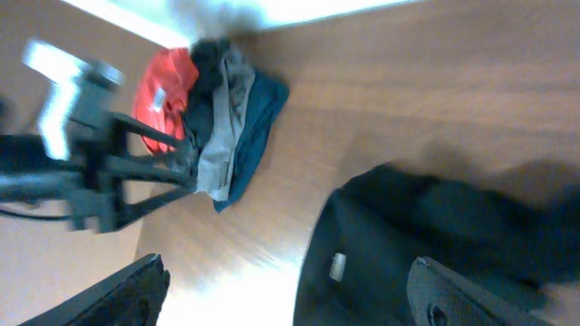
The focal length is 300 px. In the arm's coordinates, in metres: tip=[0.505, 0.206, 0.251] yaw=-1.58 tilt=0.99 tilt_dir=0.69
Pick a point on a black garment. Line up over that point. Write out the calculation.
Black garment: pixel (400, 216)
Spot straight below the gripper: (465, 253)
Error right in the image ≈ -0.056 m
Error up in the image ≈ 0.033 m
Image right, in the arm's axes = (cos(yaw), sin(yaw)) = (cos(-1.58), sin(-1.58)) = (-0.009, -1.000)
Image up, in the arm's axes = (-sin(yaw), cos(yaw)) = (1.000, -0.009)
Move = error right · image right + error up · image up = -0.056 · (-0.009, -1.000) + 0.033 · (1.000, -0.009) = (0.034, 0.056) m
Goal = tip + move = (0.505, 0.206) + (0.034, 0.056) = (0.539, 0.262) m
Length of the move = √(0.034² + 0.056²) = 0.066 m
Lined up before moving (within 0.02 m)? 0.066 ≥ 0.02, so no
